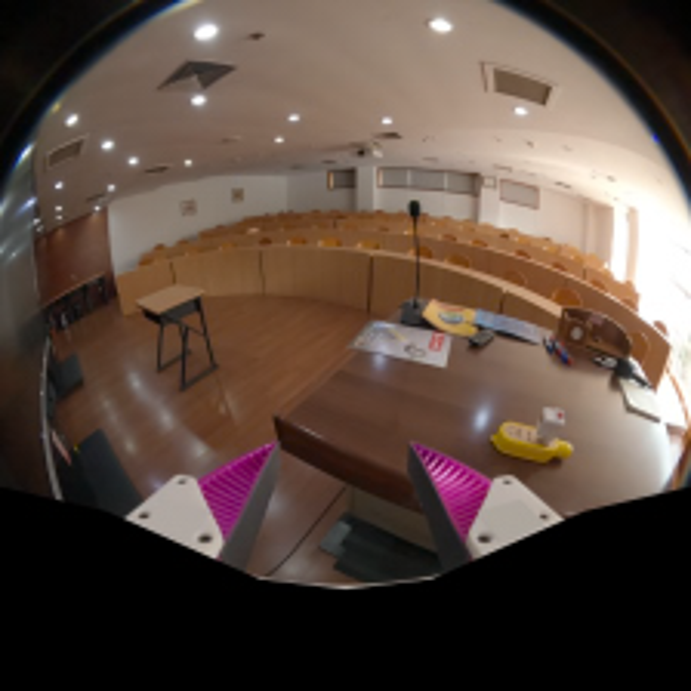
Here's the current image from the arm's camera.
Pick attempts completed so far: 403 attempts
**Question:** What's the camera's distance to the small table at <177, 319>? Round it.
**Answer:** I'd say 1.8 m.

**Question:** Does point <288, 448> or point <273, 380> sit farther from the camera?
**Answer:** Point <273, 380> is the more distant one.

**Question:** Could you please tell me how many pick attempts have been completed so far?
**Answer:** So far, 403 attempts have been completed.

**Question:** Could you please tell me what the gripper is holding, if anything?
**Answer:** Nothing, it is empty.

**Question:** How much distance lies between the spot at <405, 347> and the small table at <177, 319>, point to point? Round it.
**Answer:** Just about 1.8 m.

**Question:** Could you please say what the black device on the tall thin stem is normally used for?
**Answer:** Picking up a speaker's voice.

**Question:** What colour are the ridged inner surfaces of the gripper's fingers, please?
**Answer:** The ridged inner surfaces are magenta pink.

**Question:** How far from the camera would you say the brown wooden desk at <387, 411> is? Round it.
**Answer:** Around 0.5 m.

